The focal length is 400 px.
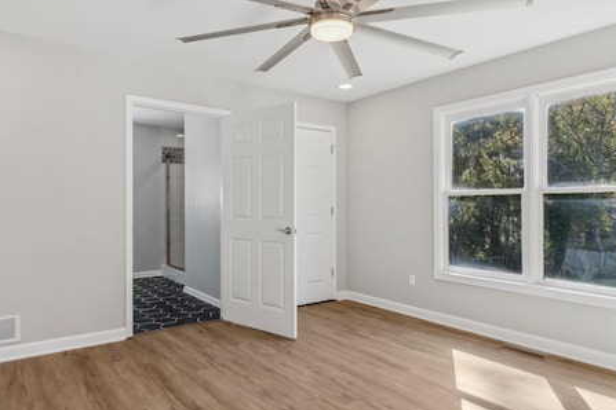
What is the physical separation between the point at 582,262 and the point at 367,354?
194 centimetres

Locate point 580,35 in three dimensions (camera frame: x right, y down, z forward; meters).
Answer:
(2.16, -1.36, 3.48)

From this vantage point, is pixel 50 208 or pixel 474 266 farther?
pixel 474 266

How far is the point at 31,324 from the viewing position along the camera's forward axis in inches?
122

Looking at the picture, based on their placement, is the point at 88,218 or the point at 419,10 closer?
the point at 419,10

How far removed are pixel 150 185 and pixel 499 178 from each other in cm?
532

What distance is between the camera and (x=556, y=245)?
3.70m

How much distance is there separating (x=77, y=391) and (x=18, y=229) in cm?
144

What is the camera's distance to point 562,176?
367 centimetres

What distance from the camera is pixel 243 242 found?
416 cm

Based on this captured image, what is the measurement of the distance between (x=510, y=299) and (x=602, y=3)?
2.41 metres

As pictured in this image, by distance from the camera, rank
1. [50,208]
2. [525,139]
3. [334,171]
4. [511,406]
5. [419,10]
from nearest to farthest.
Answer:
1. [419,10]
2. [511,406]
3. [50,208]
4. [525,139]
5. [334,171]

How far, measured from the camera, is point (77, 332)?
3.32 metres

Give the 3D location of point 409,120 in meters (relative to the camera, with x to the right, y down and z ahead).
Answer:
(1.14, -0.96, 4.73)

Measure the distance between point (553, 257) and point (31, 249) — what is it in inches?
175

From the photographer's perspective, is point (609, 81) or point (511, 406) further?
point (609, 81)

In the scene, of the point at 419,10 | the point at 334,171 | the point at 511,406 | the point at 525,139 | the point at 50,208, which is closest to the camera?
the point at 419,10

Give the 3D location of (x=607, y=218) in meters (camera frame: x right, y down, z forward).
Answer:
(2.36, 0.11, 3.42)

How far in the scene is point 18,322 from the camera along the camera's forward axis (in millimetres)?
3036

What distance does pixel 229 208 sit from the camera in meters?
4.28

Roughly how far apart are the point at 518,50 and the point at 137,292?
207 inches

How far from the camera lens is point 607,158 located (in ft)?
11.2

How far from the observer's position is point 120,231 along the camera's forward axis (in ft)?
11.8
